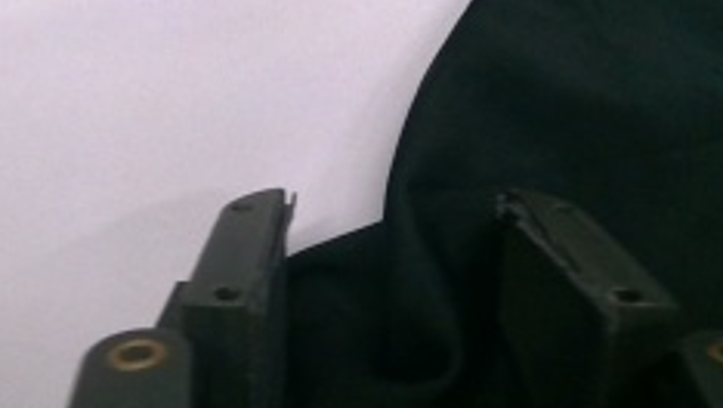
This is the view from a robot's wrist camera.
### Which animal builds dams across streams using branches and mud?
The beaver

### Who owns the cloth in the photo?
I can't tell from the photo who owns it.

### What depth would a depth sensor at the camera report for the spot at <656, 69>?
about 4.6 in

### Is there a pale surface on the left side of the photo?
Yes, a pale surface fills much of the left side.

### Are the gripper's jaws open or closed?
The gripper is open, with a gap between its two jaws.

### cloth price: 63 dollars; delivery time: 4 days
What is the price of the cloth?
63 dollars

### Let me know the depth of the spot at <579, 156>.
about 4.2 in

